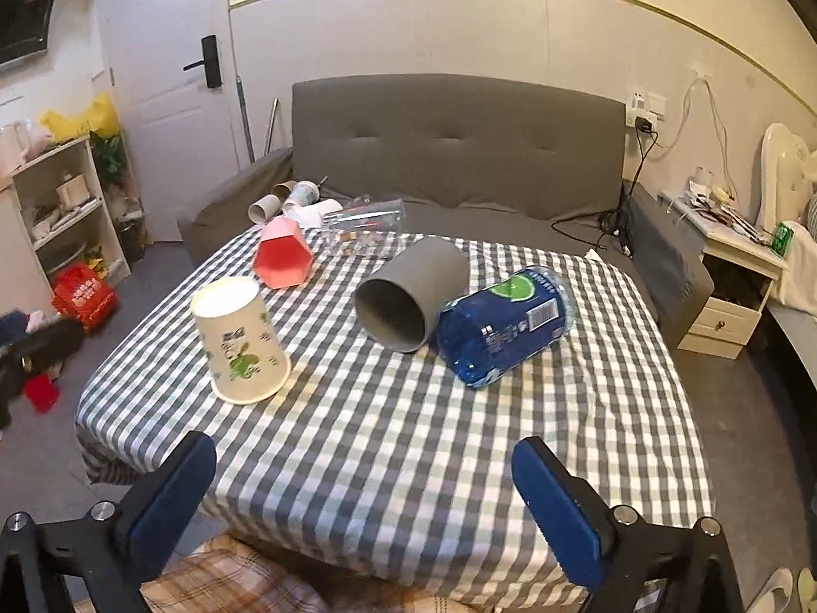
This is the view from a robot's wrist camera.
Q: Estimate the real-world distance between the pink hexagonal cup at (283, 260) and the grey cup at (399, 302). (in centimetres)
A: Approx. 14.0 centimetres
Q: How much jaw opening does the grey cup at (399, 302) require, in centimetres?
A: Approx. 5.7 centimetres
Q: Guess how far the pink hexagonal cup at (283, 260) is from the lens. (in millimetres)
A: Approx. 382 millimetres
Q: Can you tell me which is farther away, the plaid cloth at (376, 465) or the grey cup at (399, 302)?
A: The grey cup
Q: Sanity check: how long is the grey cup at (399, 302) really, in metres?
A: Approx. 0.113 metres
